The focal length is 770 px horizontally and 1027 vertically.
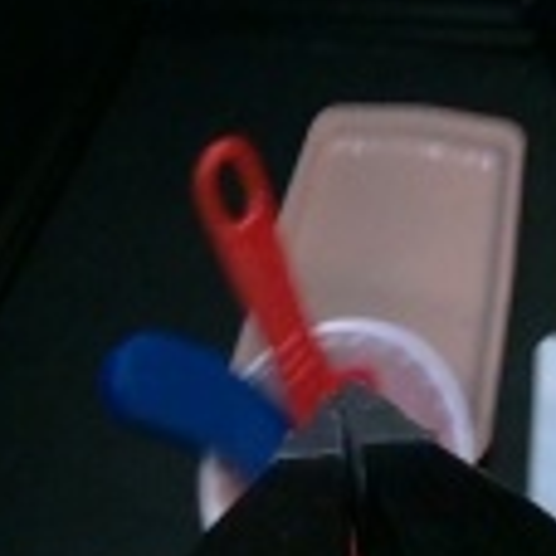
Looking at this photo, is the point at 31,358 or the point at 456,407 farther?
the point at 31,358

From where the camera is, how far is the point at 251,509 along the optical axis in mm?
98

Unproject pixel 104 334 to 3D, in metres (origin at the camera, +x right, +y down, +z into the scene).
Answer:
(-0.106, 0.026, 0.477)

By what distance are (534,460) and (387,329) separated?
124 millimetres

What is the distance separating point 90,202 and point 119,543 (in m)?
0.21

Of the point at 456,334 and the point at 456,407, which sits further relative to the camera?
the point at 456,334

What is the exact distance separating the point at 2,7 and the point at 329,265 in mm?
250

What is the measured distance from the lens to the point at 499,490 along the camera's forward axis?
96mm

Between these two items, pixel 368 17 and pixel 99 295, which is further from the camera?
pixel 368 17

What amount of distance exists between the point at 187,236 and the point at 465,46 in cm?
23.9

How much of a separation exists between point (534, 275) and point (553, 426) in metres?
0.08

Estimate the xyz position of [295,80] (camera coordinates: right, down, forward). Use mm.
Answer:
(14, -112, 584)

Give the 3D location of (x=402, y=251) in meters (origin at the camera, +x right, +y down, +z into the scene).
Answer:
(0.078, -0.012, 0.471)

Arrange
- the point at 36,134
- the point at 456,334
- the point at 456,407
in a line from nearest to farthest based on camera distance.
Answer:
the point at 456,407 → the point at 456,334 → the point at 36,134

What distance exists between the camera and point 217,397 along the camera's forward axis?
27.5 cm

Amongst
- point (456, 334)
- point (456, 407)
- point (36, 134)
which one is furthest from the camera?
point (36, 134)

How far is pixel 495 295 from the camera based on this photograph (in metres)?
0.43

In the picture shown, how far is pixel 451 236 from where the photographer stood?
47.1cm

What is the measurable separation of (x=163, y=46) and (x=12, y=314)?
226 mm

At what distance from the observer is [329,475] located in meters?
0.11

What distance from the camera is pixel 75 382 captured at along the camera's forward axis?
0.46 m

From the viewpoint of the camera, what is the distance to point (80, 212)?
0.54 m

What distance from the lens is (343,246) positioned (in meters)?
0.48
